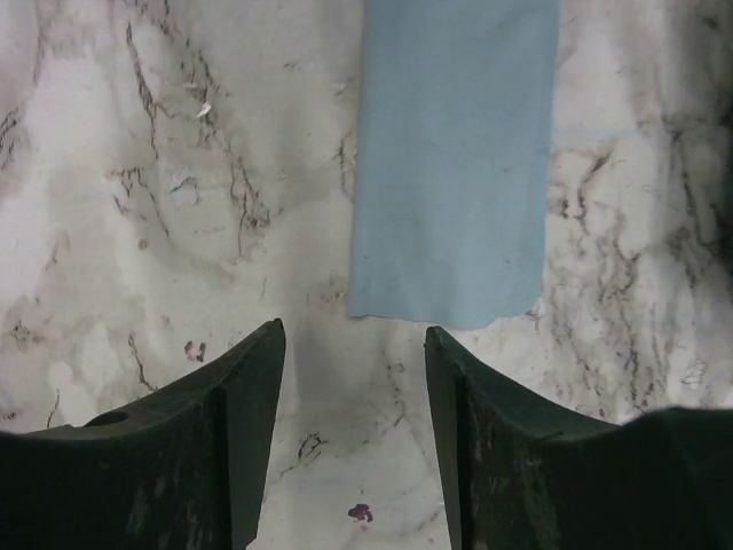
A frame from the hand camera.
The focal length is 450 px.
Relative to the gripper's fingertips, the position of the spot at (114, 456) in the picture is lower.
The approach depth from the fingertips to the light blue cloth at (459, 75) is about 0.079 meters.
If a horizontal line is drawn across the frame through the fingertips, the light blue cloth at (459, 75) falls above it.
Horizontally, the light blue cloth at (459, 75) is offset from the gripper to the right.
